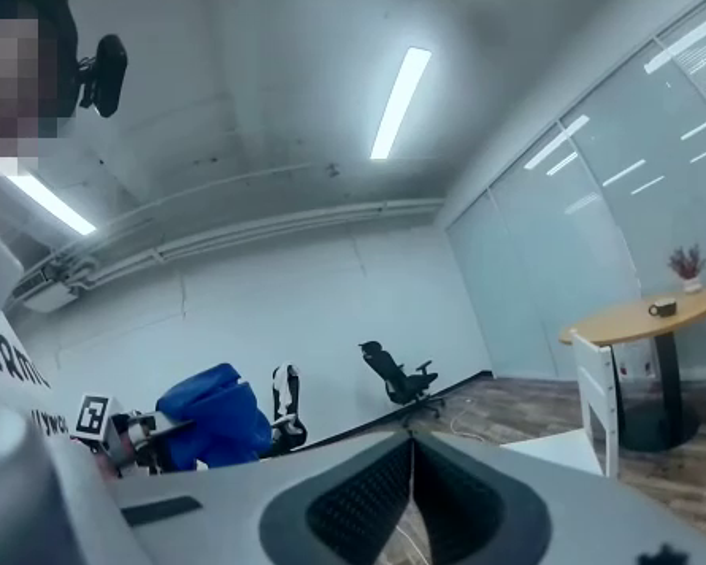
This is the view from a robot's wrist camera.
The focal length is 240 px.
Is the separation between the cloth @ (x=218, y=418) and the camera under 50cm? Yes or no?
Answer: yes
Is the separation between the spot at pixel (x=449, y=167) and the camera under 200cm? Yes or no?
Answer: no
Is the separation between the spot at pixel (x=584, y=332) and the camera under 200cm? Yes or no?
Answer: yes
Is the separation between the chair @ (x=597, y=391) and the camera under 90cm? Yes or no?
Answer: yes
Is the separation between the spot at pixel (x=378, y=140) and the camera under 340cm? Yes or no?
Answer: yes
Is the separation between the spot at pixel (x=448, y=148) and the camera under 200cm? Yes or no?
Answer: no
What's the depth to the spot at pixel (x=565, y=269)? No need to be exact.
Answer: Maybe 165cm.
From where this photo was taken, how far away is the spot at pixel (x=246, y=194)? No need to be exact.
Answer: 318cm, roughly.
